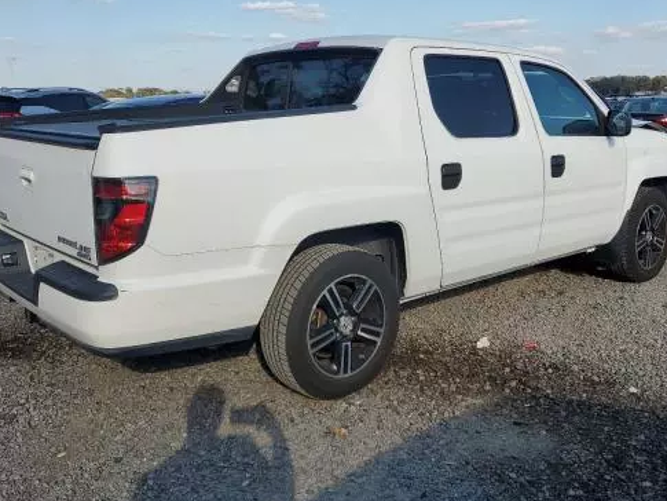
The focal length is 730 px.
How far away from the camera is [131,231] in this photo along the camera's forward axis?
3.09 meters

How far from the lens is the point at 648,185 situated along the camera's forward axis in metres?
6.08

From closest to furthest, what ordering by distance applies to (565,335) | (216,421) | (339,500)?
(339,500) < (216,421) < (565,335)

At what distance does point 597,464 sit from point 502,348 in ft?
4.75

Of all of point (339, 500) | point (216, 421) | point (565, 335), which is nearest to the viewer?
point (339, 500)

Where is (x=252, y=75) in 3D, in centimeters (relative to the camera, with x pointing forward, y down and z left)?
(515, -125, 58)

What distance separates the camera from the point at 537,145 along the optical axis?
4.76 meters

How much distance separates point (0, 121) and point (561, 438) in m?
3.66

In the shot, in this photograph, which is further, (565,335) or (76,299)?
(565,335)

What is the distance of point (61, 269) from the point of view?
3.48 m

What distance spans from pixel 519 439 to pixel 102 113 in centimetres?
347

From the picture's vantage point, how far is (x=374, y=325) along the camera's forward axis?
399 cm

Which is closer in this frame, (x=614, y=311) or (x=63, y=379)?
(x=63, y=379)

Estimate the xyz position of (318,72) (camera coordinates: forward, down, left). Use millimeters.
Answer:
(4544, -1120, 95)

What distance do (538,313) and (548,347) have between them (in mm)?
692

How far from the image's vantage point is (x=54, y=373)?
4.31m

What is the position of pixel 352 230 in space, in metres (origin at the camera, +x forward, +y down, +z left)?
(3.95, -0.11, -0.10)

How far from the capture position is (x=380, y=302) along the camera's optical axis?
13.0ft

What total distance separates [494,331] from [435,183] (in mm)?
1417

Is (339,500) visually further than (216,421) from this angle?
No

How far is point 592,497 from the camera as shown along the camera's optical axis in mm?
3041

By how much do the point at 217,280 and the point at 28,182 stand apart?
1212mm

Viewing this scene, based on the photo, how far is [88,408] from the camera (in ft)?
12.7
